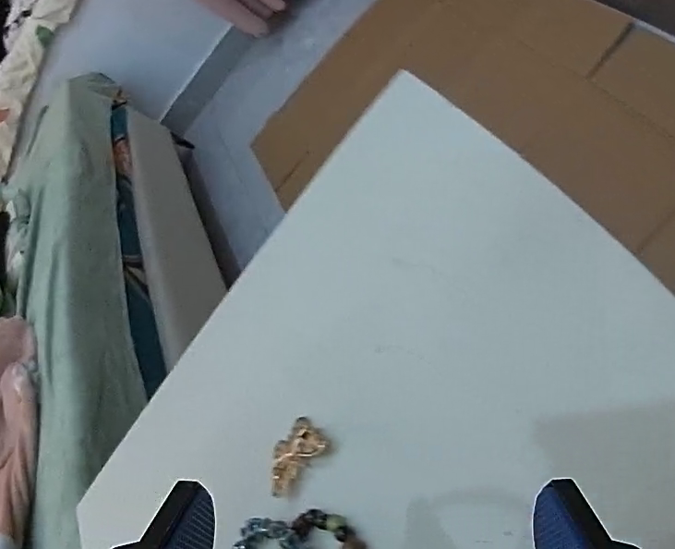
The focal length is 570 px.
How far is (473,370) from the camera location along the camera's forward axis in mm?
212

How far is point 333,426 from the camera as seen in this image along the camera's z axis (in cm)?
25.5

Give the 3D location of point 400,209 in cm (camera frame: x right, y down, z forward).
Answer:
(3.0, -3.1, 27.1)

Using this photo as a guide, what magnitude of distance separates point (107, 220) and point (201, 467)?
0.72 meters

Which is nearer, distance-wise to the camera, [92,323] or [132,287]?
[92,323]

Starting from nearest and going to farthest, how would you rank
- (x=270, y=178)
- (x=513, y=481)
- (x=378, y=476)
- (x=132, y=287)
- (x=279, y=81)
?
(x=513, y=481), (x=378, y=476), (x=132, y=287), (x=270, y=178), (x=279, y=81)

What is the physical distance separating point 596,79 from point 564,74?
0.06 m

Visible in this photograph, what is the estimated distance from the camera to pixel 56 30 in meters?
1.40

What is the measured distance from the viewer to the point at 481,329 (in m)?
0.21

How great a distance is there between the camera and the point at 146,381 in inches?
27.39

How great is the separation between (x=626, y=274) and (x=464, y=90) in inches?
32.23

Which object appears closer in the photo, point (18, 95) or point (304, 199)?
point (304, 199)

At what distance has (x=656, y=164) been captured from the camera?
0.62 m

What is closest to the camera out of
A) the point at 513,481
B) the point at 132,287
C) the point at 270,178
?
the point at 513,481

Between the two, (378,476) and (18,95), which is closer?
(378,476)

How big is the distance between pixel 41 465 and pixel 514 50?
91.4cm

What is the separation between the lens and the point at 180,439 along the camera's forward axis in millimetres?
347

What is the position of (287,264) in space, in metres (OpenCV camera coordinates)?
(-0.028, -0.006, 0.323)

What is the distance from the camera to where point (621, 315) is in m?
0.17

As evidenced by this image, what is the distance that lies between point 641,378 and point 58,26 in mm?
1701

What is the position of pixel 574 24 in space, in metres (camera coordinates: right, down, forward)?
(0.368, -0.411, 0.794)

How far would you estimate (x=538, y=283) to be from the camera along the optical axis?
203mm

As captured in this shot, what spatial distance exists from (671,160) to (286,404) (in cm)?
58.5
